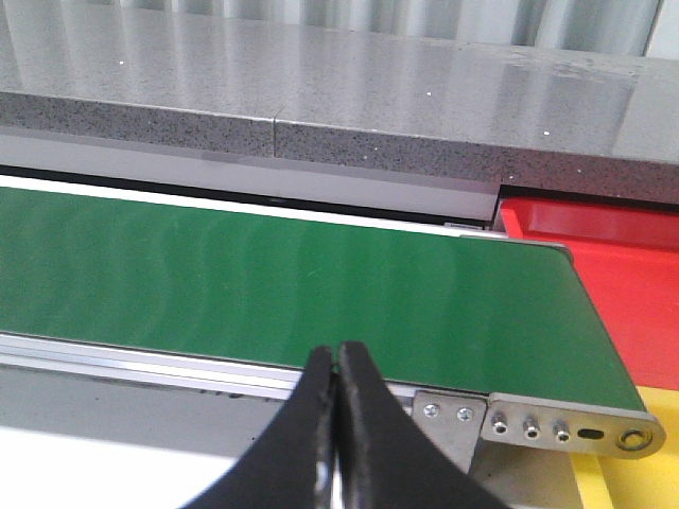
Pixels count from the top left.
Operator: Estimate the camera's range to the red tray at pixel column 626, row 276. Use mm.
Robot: 473 millimeters.
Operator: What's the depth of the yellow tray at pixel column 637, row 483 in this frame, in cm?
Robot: 28.9 centimeters.
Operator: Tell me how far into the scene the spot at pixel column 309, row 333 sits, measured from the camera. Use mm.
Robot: 277 millimeters.
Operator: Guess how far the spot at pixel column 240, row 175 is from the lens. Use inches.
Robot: 21.4 inches.
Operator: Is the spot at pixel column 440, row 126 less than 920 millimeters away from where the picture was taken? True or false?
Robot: True.
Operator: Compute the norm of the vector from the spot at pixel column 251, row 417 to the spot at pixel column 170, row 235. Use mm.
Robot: 131 millimeters.
